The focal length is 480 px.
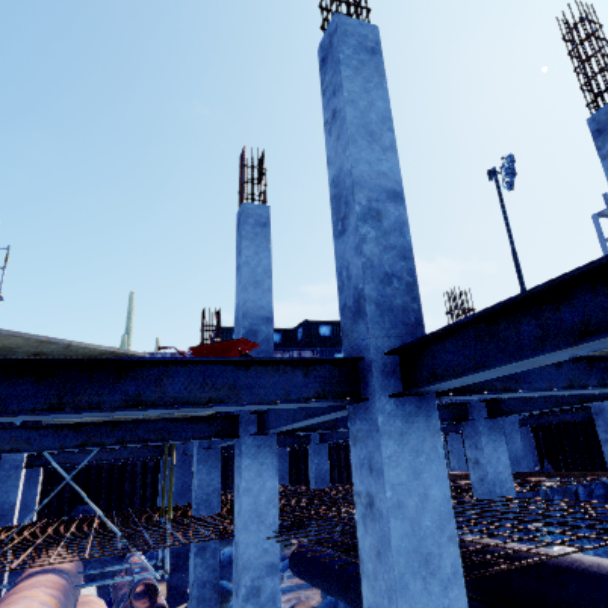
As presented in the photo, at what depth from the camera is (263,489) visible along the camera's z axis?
339 inches

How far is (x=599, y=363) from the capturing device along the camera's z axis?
5594mm

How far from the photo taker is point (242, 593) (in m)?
8.12

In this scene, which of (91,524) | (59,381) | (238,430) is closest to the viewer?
(59,381)

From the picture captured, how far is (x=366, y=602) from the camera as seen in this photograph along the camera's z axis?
4278mm

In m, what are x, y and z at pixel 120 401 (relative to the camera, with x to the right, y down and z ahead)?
(-1.34, 0.69, 3.85)

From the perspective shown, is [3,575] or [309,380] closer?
[309,380]

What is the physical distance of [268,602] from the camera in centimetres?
820

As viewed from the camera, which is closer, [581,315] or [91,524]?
[581,315]

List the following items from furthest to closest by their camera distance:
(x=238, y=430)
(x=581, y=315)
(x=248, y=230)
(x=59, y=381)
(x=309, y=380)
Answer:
(x=248, y=230) > (x=238, y=430) > (x=309, y=380) > (x=59, y=381) > (x=581, y=315)

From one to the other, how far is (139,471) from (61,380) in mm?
24484

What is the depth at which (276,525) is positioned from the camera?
8533 mm

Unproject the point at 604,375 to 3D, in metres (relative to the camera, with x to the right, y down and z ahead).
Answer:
(3.54, 0.82, 5.56)

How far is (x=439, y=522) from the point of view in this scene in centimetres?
410

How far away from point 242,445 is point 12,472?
1104cm

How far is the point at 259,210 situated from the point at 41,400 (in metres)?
6.95

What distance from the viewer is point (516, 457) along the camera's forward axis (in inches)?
643

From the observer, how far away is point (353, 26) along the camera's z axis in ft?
18.1

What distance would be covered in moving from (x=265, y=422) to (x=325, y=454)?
1174 cm

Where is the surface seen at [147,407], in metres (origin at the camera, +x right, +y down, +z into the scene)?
(-1.11, 0.72, 3.75)

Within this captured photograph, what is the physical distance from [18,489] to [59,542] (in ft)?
23.0

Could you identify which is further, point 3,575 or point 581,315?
point 3,575

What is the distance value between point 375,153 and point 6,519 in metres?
16.3
